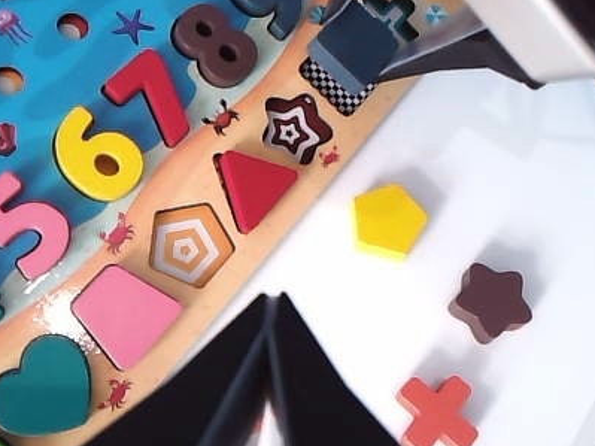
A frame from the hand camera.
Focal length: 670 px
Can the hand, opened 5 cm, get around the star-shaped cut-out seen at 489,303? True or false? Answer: true
